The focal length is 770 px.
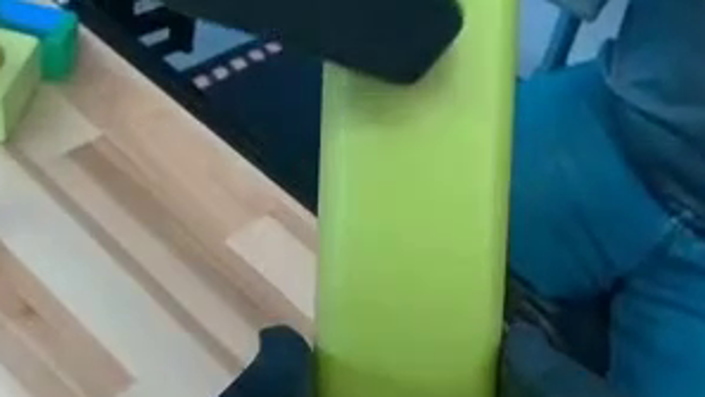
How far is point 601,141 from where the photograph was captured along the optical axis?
863 millimetres

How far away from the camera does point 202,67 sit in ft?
5.897

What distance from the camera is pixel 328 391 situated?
9.7 cm

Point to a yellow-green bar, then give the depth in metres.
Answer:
[418, 208], 0.096 metres

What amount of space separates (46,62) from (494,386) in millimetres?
415

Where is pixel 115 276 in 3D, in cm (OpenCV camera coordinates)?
(-11.5, 3.8, 36.8)

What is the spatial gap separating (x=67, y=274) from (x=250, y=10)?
30.8 cm

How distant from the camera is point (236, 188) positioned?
429 mm

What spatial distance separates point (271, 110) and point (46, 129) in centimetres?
132.8

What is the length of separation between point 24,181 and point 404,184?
1.141 feet

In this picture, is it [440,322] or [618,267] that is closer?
[440,322]

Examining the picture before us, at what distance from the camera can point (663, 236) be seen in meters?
0.837

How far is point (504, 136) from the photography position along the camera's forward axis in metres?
0.097

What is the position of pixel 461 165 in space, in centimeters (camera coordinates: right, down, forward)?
(1.3, -0.4, 9.6)

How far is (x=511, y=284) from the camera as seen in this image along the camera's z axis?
0.380m

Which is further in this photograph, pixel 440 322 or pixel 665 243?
pixel 665 243

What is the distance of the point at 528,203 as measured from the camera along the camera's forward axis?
2.843ft

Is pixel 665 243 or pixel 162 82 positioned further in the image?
pixel 665 243
